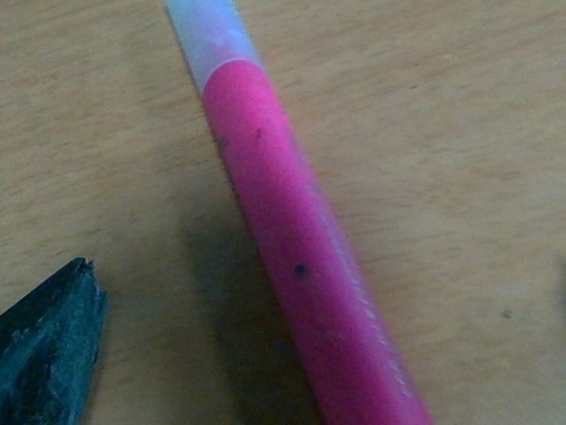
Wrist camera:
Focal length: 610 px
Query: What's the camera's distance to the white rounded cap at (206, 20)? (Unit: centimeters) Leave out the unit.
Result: 13.1
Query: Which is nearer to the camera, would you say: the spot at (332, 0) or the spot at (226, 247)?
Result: spot at (226, 247)
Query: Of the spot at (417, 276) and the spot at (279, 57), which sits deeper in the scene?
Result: spot at (279, 57)
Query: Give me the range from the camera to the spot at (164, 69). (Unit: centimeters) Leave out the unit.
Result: 14.3
